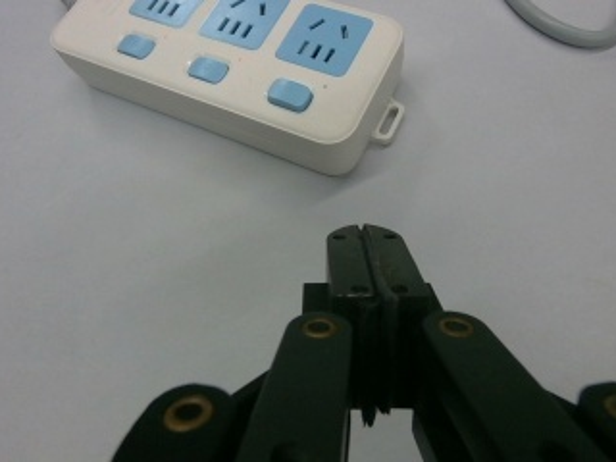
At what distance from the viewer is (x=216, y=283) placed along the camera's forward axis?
18.4cm

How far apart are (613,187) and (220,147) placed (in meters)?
0.178

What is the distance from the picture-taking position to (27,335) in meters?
0.190

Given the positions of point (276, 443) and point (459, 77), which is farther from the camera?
point (459, 77)

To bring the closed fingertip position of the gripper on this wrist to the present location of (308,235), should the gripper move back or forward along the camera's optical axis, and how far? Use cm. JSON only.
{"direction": "forward", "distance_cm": 7.1}

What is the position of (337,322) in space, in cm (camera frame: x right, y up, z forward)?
(0.5, -1.6, 7.4)

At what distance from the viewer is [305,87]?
6.82 inches

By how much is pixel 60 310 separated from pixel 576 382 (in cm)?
21.4

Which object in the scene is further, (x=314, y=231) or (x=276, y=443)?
(x=314, y=231)

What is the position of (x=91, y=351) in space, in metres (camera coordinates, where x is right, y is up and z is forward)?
(-0.092, -0.051, 0.182)

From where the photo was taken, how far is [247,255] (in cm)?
18.6

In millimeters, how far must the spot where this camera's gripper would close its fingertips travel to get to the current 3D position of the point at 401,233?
70

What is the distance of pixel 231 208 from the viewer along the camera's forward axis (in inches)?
7.70

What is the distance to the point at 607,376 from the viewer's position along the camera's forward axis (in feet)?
0.480

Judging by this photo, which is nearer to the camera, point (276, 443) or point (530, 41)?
point (276, 443)

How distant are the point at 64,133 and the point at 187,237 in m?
0.100

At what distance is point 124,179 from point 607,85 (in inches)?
9.27

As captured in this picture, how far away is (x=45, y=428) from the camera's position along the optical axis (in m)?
0.173

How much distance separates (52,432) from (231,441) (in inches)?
6.24

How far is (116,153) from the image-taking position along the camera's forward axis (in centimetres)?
21.8

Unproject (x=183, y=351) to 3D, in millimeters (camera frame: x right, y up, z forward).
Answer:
(-51, -50, 175)

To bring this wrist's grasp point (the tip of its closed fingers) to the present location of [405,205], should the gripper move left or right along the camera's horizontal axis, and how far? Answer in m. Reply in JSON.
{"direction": "right", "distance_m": 0.028}

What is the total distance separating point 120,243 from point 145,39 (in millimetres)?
98

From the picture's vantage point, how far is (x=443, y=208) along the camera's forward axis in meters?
0.178

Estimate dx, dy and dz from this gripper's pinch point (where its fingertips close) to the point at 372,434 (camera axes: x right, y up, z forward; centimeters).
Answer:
(0.9, -6.7, 3.9)
